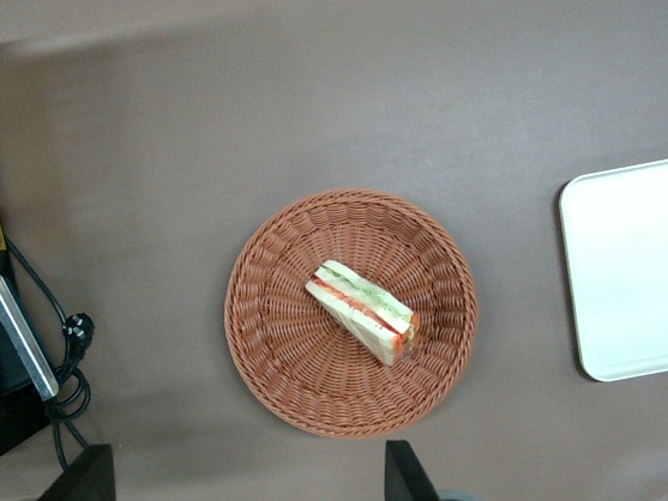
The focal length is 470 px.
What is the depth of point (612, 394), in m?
0.603
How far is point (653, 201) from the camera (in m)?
0.578
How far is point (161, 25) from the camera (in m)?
0.566
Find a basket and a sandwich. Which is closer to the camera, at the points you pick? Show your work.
Basket: at (282, 384), depth ≈ 57.2 cm
Sandwich: at (361, 312), depth ≈ 49.5 cm
Depths: 49.5 < 57.2
Answer: sandwich
